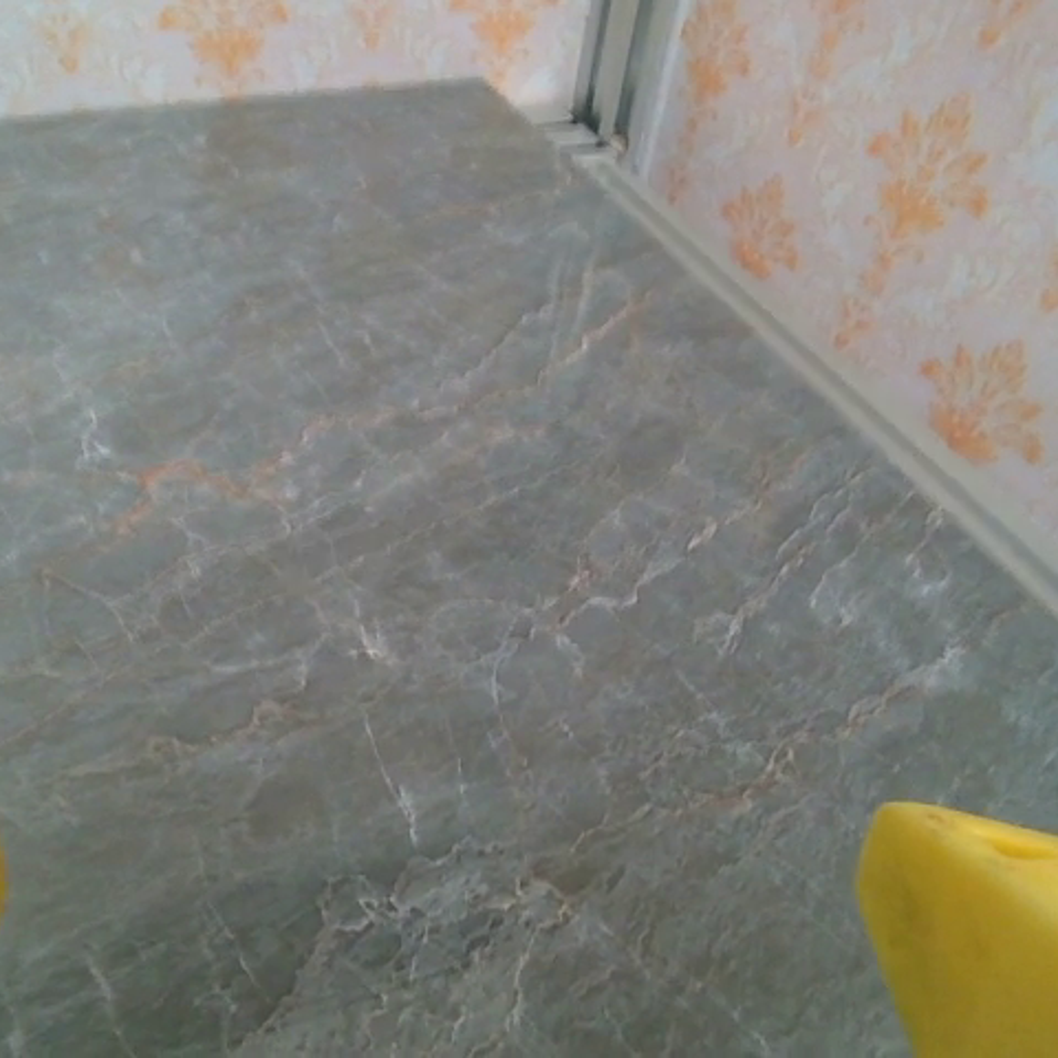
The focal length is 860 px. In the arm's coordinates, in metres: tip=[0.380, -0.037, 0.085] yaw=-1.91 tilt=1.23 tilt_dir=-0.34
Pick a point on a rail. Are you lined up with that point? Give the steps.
Rail: pixel (816, 375)
Going straight down, the gripper lands at: (421, 1029)
Error right in the image ≈ 0.130 m
Error up in the image ≈ 0.194 m
Image right, in the arm's axes = (cos(yaw), sin(yaw)) = (cos(-1.91), sin(-1.91)) = (-0.333, -0.943)
Image up, in the arm's axes = (-sin(yaw), cos(yaw)) = (0.943, -0.333)
Move = error right × image right + error up × image up = 0.130 × (-0.333, -0.943) + 0.194 × (0.943, -0.333) = (0.140, -0.187) m
New position = tip + move = (0.380, -0.037) + (0.140, -0.187) = (0.520, -0.224) m
Length of the move = √(0.140² + (-0.187)²) = 0.234 m
Lined up (within 0.02 m)? 0.234 ≥ 0.02, so no
